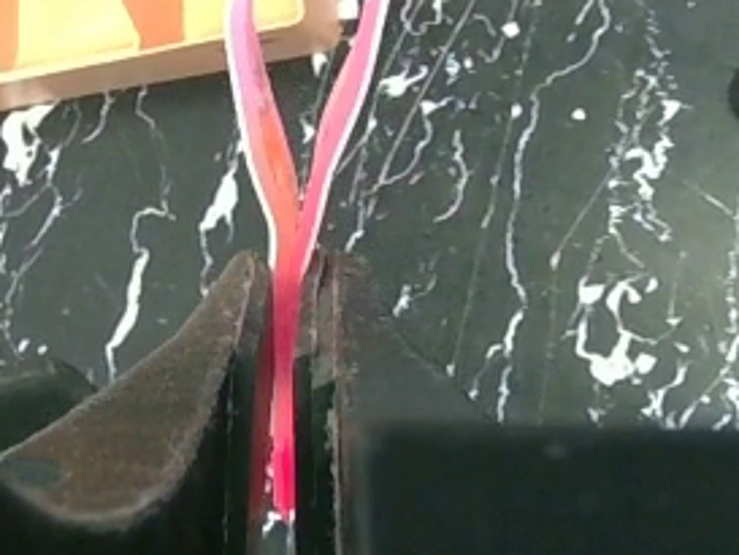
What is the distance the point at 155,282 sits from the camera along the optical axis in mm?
508

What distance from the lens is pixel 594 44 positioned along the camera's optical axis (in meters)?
0.44

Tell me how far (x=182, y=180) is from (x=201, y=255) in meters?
0.04

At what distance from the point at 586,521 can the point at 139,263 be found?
0.49 m

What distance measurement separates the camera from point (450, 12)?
1.527ft

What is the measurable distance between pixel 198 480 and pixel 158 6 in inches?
17.64

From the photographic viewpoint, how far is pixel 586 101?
1.447 ft

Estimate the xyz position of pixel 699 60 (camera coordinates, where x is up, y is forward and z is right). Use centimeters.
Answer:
(8.8, 42.5, 13.4)

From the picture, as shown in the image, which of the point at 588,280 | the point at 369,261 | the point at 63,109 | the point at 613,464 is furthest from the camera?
the point at 63,109

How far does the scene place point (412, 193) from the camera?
465 millimetres

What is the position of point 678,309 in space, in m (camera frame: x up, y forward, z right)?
(-0.012, 0.423, 0.121)

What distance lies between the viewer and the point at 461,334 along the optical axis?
45.3 cm

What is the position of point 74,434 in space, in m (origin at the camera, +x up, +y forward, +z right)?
(-0.012, 0.084, -0.023)

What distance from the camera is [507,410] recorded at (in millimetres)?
444

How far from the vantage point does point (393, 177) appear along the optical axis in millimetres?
469

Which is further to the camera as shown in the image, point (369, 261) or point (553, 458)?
point (369, 261)

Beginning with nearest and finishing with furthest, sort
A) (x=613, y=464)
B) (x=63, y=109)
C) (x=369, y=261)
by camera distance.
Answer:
(x=613, y=464) < (x=369, y=261) < (x=63, y=109)

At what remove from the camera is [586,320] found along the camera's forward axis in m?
0.43

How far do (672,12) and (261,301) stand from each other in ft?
1.16

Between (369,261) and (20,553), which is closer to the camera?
(20,553)

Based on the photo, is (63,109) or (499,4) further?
(63,109)

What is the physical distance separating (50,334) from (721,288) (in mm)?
314

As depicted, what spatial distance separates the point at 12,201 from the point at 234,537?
485 millimetres
